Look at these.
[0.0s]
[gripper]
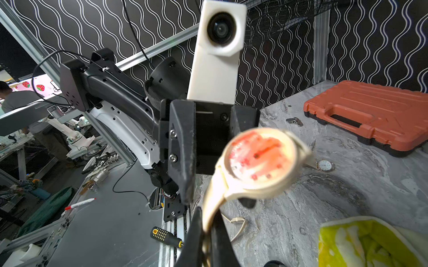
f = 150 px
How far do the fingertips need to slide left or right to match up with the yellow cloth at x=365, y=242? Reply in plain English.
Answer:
It's 10.9 inches to the right.
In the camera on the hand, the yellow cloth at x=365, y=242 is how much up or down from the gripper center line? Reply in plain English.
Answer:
That's 7.6 inches down, gripper frame.
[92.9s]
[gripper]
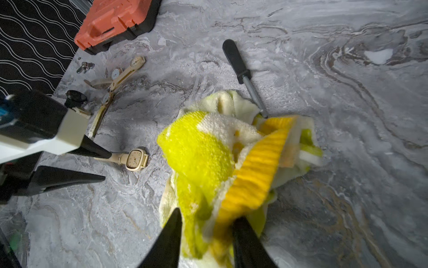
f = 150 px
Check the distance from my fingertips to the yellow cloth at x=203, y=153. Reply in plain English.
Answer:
Something like 1.6 inches.
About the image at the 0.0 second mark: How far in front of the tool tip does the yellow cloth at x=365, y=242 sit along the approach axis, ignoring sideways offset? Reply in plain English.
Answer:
Roughly 3.6 inches.
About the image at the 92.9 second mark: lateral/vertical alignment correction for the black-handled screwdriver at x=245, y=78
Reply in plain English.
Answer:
The move is 2.0 inches to the right and 2.2 inches up.
